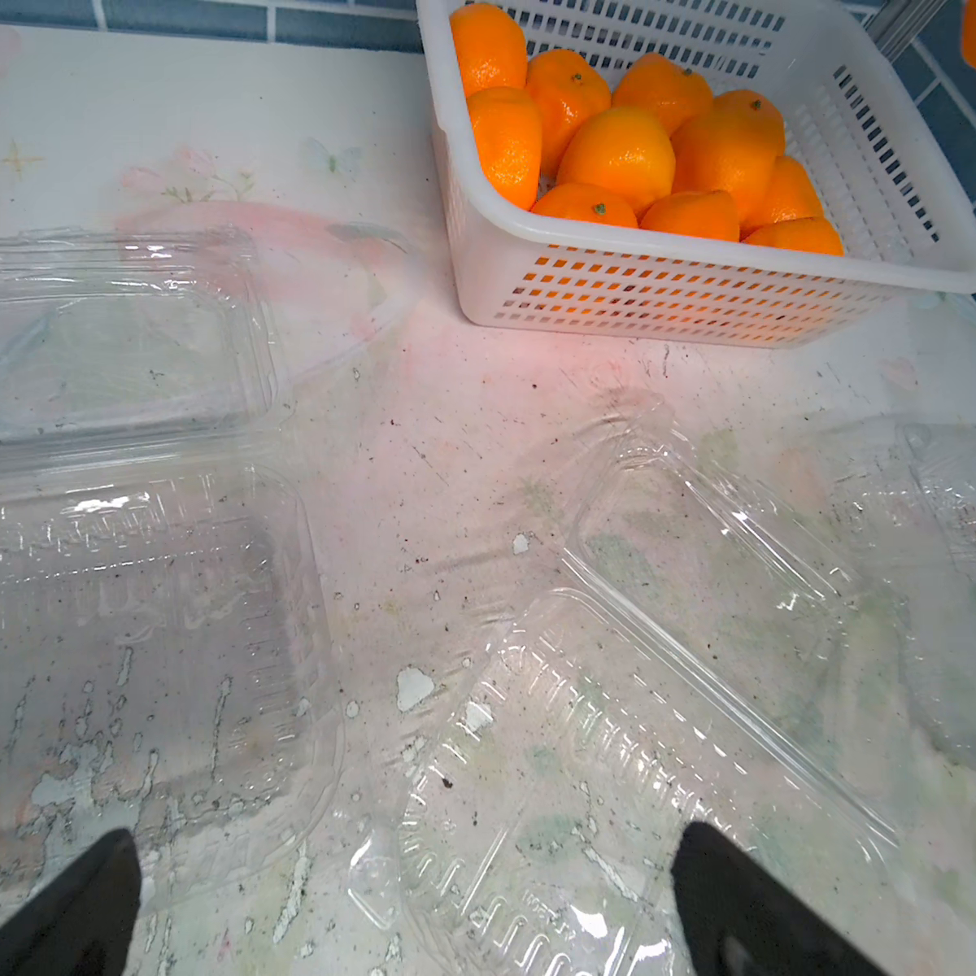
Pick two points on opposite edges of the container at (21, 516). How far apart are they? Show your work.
True size: about 30.3 cm
Edges: (6, 240), (8, 892)
Apparent size = sqrt((8 - 6)^2 + (892 - 240)^2) = 652 px
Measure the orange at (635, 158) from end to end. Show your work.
True size: about 6.6 cm
Edges: (574, 135), (672, 173)
Apparent size = sqrt((672 - 574)^2 + (173 - 135)^2) = 105 px
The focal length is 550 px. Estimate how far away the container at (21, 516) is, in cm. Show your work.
Distance = focal length * true size / apparent size = 550 * 30.3 / 652 = 25.6 cm
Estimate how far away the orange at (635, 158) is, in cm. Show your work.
Distance = focal length * true size / apparent size = 550 * 6.6 / 105 = 34.6 cm
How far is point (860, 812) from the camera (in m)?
0.30
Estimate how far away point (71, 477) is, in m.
0.27
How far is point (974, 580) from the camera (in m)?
0.39
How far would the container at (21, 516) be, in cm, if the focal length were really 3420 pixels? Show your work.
Distance = focal length * true size / apparent size = 3420 * 30.3 / 652 = 158.9 cm
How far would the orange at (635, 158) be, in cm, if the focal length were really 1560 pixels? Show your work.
Distance = focal length * true size / apparent size = 1560 * 6.6 / 105 = 98.1 cm
